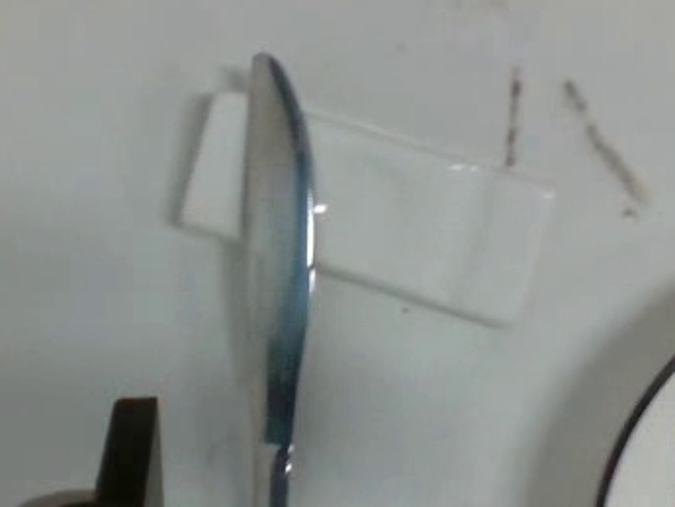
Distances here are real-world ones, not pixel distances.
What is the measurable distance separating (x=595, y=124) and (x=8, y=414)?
19.7 cm

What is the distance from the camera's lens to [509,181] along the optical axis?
1.109ft

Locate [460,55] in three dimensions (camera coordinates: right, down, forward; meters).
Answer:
(0.037, -0.059, 0.363)

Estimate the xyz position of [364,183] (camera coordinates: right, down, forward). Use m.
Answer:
(0.008, -0.020, 0.342)

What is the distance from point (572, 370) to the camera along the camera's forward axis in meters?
0.350

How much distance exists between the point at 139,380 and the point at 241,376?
3.2cm

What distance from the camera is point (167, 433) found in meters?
0.355

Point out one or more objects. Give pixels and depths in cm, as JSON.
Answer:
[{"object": "knife", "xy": [280, 251], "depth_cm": 34.8}]

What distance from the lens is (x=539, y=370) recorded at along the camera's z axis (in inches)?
13.81

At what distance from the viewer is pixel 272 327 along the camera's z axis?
1.148 feet

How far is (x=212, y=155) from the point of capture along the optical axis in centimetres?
34.9

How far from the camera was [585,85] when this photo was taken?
1.181 feet

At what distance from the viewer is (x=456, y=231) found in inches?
13.38

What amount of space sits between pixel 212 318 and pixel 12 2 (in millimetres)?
120

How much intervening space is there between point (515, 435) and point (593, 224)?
6.6cm
